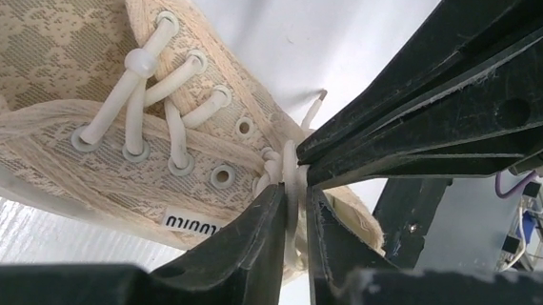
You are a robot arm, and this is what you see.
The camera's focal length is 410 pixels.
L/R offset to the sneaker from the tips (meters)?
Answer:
left by 0.06
